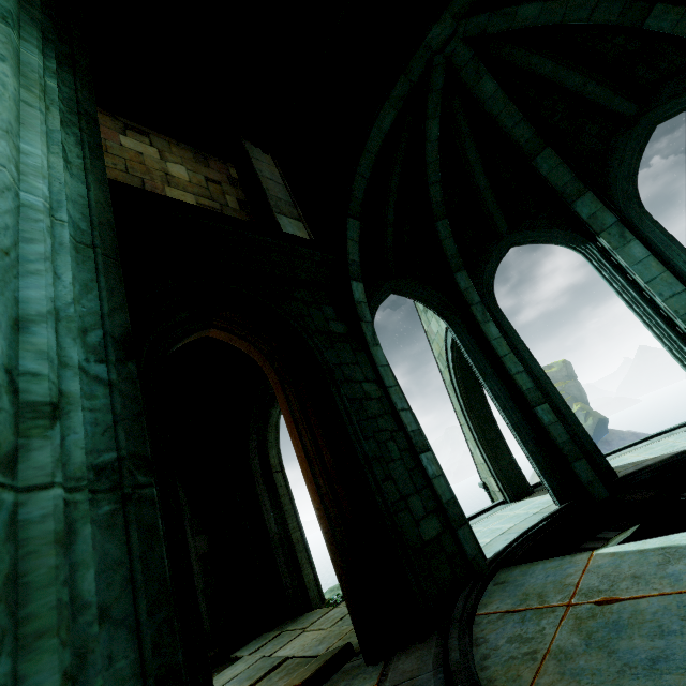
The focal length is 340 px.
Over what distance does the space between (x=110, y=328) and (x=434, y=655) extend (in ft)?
14.7

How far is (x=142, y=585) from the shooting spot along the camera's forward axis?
0.57 metres

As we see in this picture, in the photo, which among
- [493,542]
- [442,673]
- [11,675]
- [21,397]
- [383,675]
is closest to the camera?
[11,675]

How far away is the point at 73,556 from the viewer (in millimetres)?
496

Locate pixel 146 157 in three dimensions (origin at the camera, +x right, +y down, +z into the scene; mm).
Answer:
(-3257, -3079, 5680)

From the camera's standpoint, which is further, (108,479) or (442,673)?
(442,673)

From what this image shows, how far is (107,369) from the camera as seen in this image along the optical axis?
73 cm

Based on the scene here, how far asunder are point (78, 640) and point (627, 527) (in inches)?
311

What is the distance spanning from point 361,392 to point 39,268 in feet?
17.1

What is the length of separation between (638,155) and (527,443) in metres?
6.38

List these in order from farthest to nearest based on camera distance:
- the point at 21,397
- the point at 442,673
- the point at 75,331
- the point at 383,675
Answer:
the point at 383,675 → the point at 442,673 → the point at 75,331 → the point at 21,397

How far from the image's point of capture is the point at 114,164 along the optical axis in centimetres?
512

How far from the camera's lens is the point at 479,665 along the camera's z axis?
10.4 feet

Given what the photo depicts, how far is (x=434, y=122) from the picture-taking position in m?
7.01

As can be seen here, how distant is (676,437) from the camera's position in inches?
330

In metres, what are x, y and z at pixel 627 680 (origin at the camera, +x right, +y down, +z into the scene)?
(1.91, 2.26, 2.30)

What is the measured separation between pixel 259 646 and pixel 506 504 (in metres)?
7.03

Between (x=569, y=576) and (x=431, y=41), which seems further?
(x=431, y=41)

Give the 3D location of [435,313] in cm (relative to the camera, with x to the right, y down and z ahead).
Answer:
(240, -76, 888)

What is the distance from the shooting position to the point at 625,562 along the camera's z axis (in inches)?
150

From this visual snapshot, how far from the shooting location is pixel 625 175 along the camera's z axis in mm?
7266

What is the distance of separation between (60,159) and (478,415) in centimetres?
1050

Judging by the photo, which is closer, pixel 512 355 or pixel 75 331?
pixel 75 331
